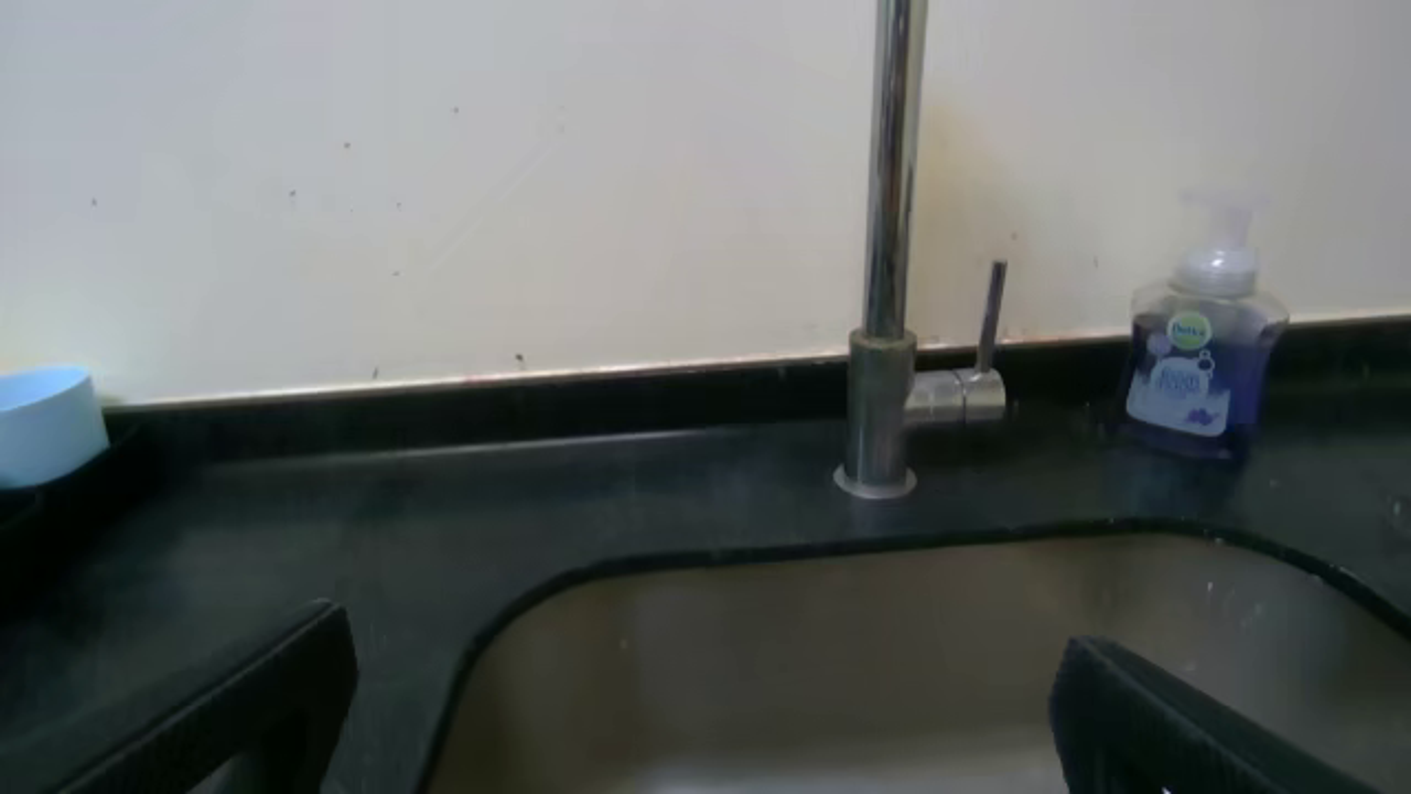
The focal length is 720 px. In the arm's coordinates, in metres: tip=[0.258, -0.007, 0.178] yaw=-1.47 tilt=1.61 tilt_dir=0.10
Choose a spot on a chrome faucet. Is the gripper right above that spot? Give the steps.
Chrome faucet: at (887, 265)
Spot straight below the gripper: below the image
Error right in the image ≈ 0.095 m
Error up in the image ≈ 0.330 m
Image right, in the arm's axes = (cos(yaw), sin(yaw)) = (cos(-1.47), sin(-1.47)) = (0.101, -0.995)
Image up, in the arm's axes = (-sin(yaw), cos(yaw)) = (0.995, 0.101)
Move = error right × image right + error up × image up = 0.095 × (0.101, -0.995) + 0.330 × (0.995, 0.101) = (0.338, -0.061) m
Target = tip + move = (0.258, -0.007) + (0.338, -0.061) = (0.596, -0.068) m
Distance to move = √(0.338² + (-0.061)²) = 0.343 m
Lined up (within 0.02 m)? 0.343 ≥ 0.02, so no
